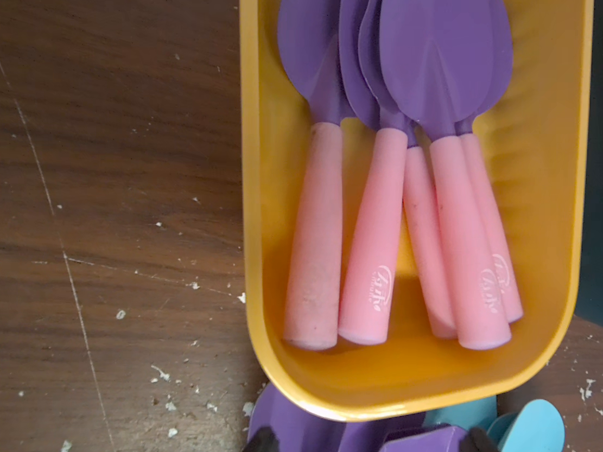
### I want to know how far the point at <359, 54> is from the camera.
The camera is separated from the point at <359, 54> by 18.0 cm.

### Please report the distance between the lens and the point at <84, 178>.
Along the camera's viewing axis, the point at <84, 178> is 18.8 cm out.

### Distance, the point at <382, 347> to the point at <359, 54>?
Between the point at <382, 347> and the point at <359, 54>, the distance is 14.6 cm.

### Can you tell if the point at <334, 53> is more than 30 cm away from the camera?
no

### What's the range from the camera to the point at <382, 347>?
Relative to the camera, the point at <382, 347> sits at a depth of 19.9 cm.

### Distance of the point at <12, 67> from the lens?
From the look of it, the point at <12, 67> is 18.0 cm from the camera.

### the depth at the point at <516, 165>?
Measured from the camera, the point at <516, 165> is 19.9 cm away.

